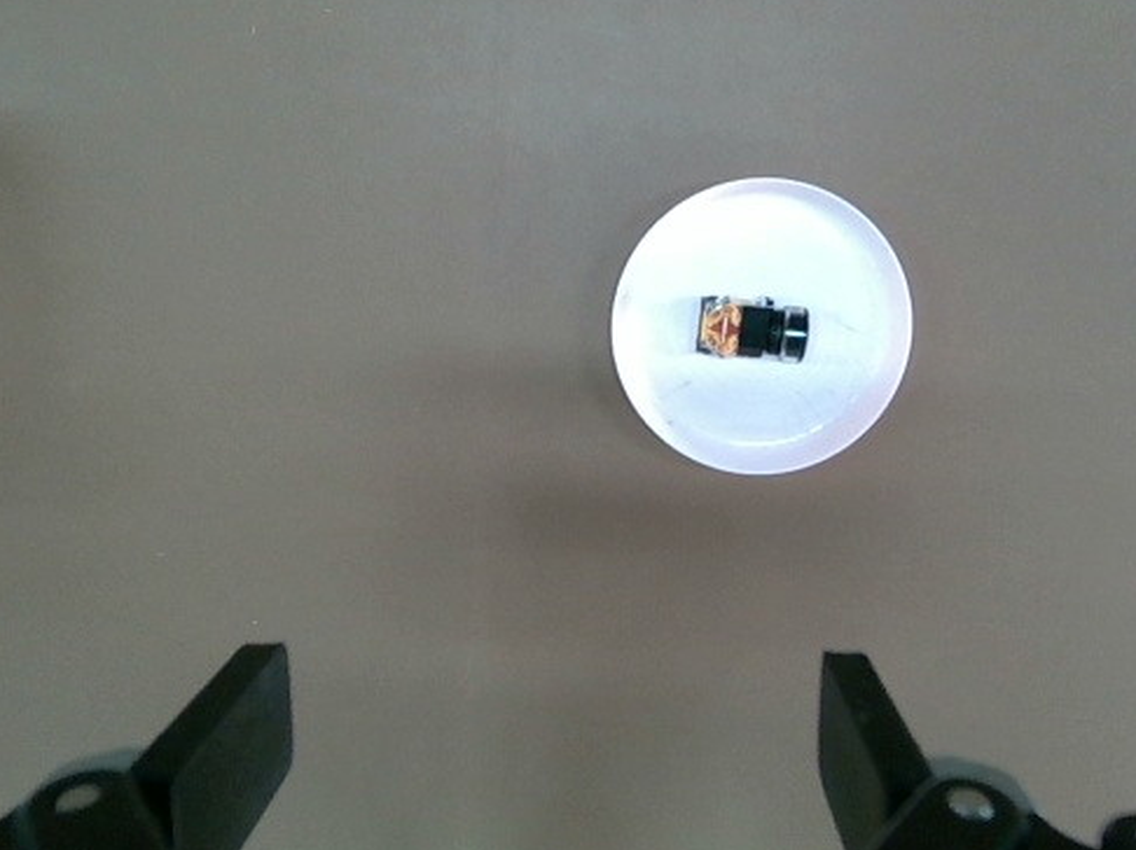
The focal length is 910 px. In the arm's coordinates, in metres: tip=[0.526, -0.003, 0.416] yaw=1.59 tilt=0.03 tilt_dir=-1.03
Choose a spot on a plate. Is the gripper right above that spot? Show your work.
Plate: pixel (753, 237)
Spot straight below the gripper: (616, 355)
Offset right in the image ≈ 0.086 m
Offset up in the image ≈ 0.071 m
Image right, in the arm's axes = (cos(yaw), sin(yaw)) = (cos(1.59), sin(1.59)) = (-0.019, 1.000)
Image up, in the arm's axes = (-sin(yaw), cos(yaw)) = (-1.000, -0.019)
Move = offset right × image right + offset up × image up = 0.086 × (-0.019, 1.000) + 0.071 × (-1.000, -0.019) = (-0.073, 0.085) m
New position = tip + move = (0.526, -0.003) + (-0.073, 0.085) = (0.453, 0.082) m
Distance to move = √((-0.073)² + 0.085²) = 0.112 m
Lined up (within 0.02 m)? 0.112 ≥ 0.02, so no
